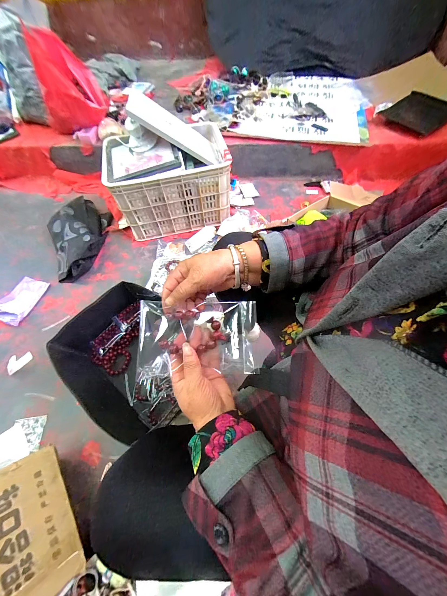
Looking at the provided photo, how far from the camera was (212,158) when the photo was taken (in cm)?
106.7

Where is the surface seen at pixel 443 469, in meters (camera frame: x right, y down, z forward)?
(0.105, 0.082, 0.103)

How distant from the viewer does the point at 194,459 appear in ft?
0.855

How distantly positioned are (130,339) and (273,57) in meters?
2.001

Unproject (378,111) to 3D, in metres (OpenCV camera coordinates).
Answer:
(0.849, -1.024, 1.178)

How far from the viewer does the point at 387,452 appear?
0.133 metres

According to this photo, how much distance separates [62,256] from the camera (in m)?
1.005

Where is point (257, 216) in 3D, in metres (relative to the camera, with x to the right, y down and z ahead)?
(0.163, -0.394, 1.039)

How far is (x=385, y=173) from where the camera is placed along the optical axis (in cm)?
116.5

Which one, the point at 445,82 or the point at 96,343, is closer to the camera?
the point at 96,343

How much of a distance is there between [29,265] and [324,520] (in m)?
1.373

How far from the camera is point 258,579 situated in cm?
18.9

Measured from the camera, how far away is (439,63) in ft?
4.118

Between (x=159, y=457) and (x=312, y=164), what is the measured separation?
146.2cm

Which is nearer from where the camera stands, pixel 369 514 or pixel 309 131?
pixel 369 514

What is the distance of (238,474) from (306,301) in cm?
26.3

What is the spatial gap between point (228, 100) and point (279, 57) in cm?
56.7

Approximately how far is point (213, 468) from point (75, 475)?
0.662 metres

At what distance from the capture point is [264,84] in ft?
4.498

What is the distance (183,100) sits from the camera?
1.301m

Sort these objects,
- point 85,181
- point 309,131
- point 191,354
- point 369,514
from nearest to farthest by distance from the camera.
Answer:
1. point 369,514
2. point 191,354
3. point 309,131
4. point 85,181

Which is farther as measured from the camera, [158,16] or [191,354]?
[158,16]

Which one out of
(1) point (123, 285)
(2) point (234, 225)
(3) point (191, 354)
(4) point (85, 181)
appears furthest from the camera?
(4) point (85, 181)
